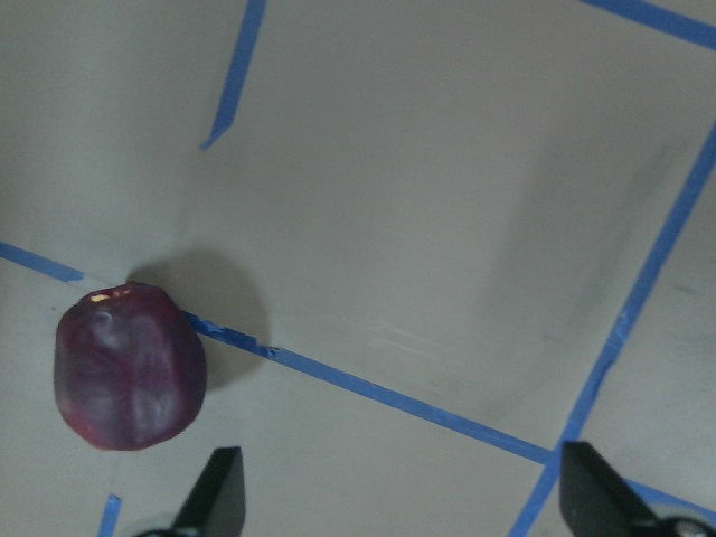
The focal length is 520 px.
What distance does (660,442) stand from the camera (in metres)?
0.30

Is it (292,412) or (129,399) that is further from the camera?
(292,412)

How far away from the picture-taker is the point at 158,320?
263 mm

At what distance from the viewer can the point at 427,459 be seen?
0.31 meters

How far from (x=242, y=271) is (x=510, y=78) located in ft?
0.58

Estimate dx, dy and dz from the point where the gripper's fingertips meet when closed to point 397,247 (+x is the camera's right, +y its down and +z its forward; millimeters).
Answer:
(9, -69, 127)

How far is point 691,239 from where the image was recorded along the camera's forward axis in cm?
27.0

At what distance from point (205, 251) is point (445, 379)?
0.16 metres

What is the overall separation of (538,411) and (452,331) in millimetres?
69

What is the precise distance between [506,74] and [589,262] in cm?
10.8

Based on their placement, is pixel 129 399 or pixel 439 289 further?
pixel 439 289

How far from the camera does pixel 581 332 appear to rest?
0.942 feet

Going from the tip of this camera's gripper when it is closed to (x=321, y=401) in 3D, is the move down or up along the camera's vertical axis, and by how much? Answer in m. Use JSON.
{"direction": "down", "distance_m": 0.022}

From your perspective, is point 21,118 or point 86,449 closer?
point 21,118

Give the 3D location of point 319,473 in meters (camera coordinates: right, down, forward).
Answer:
(-0.025, 0.127, 0.323)

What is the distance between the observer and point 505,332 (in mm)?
291

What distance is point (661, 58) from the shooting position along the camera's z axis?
0.832ft

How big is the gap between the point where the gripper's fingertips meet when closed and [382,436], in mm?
159

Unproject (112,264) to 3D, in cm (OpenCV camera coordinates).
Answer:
(-14.6, -0.2, 30.7)

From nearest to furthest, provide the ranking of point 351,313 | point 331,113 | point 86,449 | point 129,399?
point 129,399, point 331,113, point 351,313, point 86,449

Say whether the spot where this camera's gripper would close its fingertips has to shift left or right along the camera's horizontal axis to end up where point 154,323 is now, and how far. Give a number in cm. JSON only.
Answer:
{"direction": "left", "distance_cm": 11.5}

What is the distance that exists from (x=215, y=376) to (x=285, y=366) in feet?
0.15

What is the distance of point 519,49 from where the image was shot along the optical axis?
25.9 cm

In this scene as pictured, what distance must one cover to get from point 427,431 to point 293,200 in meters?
0.16

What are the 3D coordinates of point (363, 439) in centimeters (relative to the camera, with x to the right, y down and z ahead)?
(0.2, 10.3, 31.5)

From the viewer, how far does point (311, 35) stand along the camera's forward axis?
268mm

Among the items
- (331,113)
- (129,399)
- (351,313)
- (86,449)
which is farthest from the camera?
(86,449)
